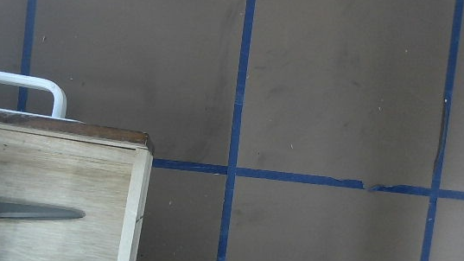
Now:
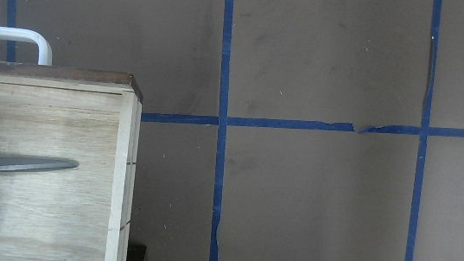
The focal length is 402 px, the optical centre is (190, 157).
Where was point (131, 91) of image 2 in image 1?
[145, 148]
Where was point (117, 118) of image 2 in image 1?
[127, 170]
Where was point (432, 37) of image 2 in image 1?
[445, 100]
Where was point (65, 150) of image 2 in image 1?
[72, 200]
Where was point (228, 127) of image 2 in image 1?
[237, 177]
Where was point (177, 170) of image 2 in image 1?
[182, 218]
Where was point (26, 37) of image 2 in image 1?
[41, 86]
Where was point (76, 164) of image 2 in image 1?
[82, 215]
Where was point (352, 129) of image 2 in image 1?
[361, 186]
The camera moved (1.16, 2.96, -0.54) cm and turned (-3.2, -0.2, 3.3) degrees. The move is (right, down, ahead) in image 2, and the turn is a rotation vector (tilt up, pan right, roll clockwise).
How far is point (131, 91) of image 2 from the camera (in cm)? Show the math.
Same point in image 1: (145, 148)
Lens distortion: small
Without the rotation = (145, 148) rotated by (3.2, 0.2, -3.3) degrees = (145, 128)
Disparity in y = 128 - 91 = 37 px
Pixels from centre = 128 - 157 = -29 px
Depth = (focal length × move down - pixels from centre × move ahead) / disparity = (402 × 2.96 - (-29) × (-0.54)) / 37 = (1189.92 - 15.66) / 37 = 1174.26 / 37 = 31.7 cm
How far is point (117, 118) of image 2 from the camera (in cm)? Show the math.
Same point in image 1: (127, 170)
Lens distortion: small
Without the rotation = (127, 170) rotated by (3.2, 0.2, -3.3) degrees = (129, 151)
Disparity in y = 151 - 118 = 33 px
Pixels from centre = 151 - 157 = -6 px
Depth = (focal length × move down - pixels from centre × move ahead) / disparity = (402 × 2.96 - (-6) × (-0.54)) / 33 = (1189.92 - 3.24) / 33 = 1186.68 / 33 = 36.0 cm
